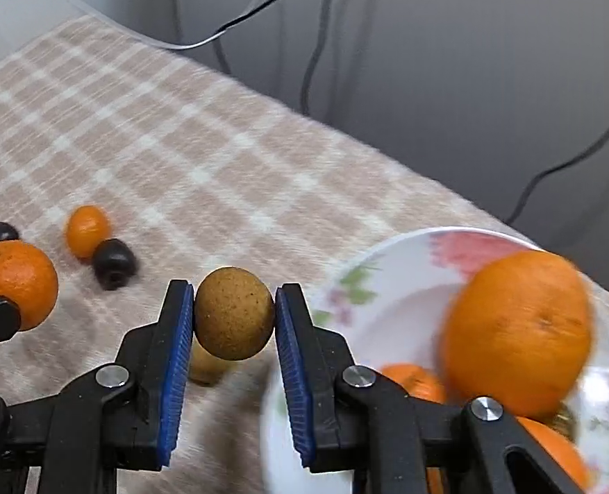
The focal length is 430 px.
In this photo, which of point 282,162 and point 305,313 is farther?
point 282,162

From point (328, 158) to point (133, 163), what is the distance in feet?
0.399

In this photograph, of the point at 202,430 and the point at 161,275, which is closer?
the point at 202,430

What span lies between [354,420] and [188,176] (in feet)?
0.649

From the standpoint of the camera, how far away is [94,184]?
0.771 ft

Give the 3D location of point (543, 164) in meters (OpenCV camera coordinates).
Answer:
(0.228, -0.067, 0.353)

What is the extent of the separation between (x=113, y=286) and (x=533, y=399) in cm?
20.0

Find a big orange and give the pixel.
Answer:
[516, 332]

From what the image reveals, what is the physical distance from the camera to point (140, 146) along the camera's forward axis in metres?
0.253

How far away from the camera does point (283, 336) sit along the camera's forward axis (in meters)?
0.105

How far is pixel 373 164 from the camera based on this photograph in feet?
0.873

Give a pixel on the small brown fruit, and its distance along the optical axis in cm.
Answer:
(234, 322), 11.7 cm

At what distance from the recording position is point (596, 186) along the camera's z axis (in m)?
0.330

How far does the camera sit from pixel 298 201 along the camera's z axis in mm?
243

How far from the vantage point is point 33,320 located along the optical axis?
0.140 m

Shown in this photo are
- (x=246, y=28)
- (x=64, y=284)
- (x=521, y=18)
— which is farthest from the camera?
(x=246, y=28)

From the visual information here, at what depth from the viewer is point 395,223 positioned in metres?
0.242

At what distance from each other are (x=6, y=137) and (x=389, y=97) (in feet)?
1.145

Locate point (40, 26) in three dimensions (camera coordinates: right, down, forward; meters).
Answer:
(-0.255, -0.215, 0.320)
